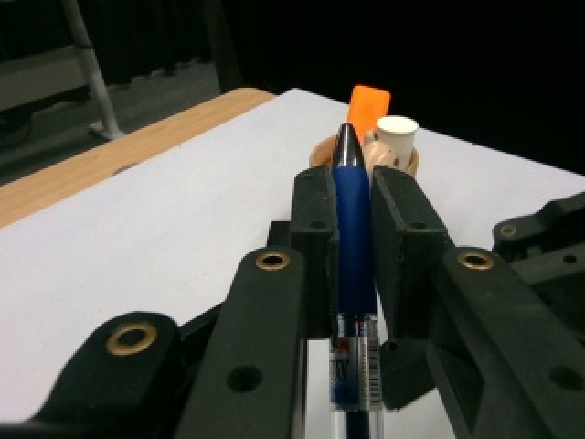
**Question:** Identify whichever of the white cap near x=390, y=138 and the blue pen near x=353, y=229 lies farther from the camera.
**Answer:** white cap

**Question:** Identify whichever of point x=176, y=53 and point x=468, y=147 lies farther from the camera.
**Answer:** point x=176, y=53

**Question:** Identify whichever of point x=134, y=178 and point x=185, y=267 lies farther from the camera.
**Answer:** point x=134, y=178

